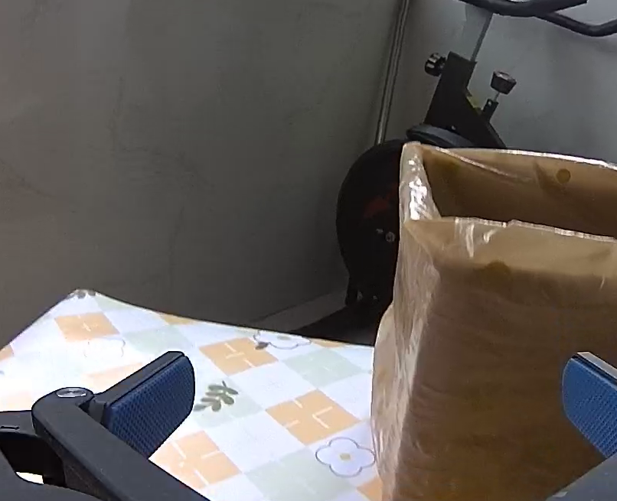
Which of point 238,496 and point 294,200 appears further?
point 294,200

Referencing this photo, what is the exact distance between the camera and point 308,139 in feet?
4.811

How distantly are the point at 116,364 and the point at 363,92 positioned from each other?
1238mm

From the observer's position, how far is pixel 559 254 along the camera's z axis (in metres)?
0.198

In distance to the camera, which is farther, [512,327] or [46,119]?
[46,119]

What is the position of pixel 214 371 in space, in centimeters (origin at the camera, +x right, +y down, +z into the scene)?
(-8.4, 10.6, 49.4)

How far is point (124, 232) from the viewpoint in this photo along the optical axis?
3.871ft

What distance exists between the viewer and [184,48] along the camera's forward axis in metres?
1.133

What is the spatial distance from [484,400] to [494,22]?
1.403 meters

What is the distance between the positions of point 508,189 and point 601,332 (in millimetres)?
190

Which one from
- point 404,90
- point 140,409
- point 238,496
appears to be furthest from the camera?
point 404,90

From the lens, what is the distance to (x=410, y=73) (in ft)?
5.139

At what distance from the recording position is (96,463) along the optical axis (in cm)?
7.6

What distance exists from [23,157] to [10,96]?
11.8 centimetres

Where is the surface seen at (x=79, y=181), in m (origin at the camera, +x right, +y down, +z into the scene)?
(-0.458, -0.129, 1.069)

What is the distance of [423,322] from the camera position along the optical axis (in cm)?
21.6

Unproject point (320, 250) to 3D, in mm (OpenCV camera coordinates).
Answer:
(33, 0, 1629)

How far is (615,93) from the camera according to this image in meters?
1.182

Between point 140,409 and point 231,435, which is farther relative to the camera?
point 231,435

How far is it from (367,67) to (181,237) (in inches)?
27.67

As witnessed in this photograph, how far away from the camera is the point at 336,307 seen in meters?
1.752

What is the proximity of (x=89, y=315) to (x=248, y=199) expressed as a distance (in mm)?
861

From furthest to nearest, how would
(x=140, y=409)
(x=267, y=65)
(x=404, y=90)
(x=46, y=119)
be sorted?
(x=404, y=90) > (x=267, y=65) > (x=46, y=119) > (x=140, y=409)
